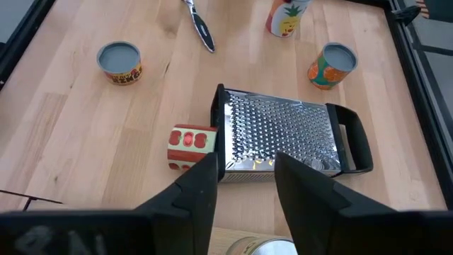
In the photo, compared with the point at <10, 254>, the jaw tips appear higher.
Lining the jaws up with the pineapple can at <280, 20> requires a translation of 93 mm right and 91 mm up.
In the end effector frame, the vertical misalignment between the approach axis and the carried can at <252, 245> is 109 mm down.
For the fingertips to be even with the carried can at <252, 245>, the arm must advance 52 mm.
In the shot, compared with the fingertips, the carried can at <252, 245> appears lower.
